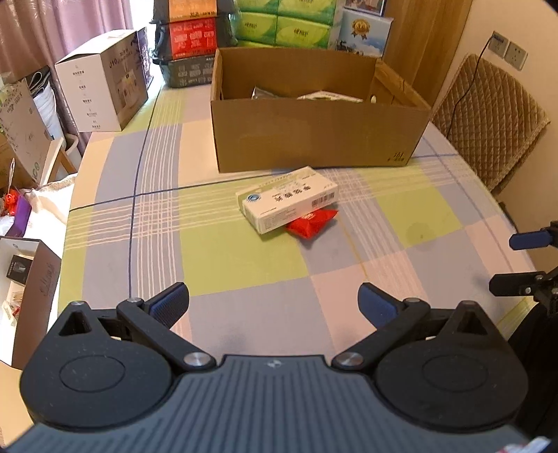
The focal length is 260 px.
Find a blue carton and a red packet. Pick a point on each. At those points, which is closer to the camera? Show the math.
Blue carton: at (366, 33), depth ≈ 50.0 cm
Red packet: at (312, 222), depth ≈ 31.8 cm
Depths: 31.8 < 50.0
Answer: red packet
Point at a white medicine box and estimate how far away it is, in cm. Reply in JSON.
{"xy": [288, 202], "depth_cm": 31.5}
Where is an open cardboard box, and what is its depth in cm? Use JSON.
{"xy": [318, 136], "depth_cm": 35.3}
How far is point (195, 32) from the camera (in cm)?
43.2
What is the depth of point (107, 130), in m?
0.436
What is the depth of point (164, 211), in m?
0.345
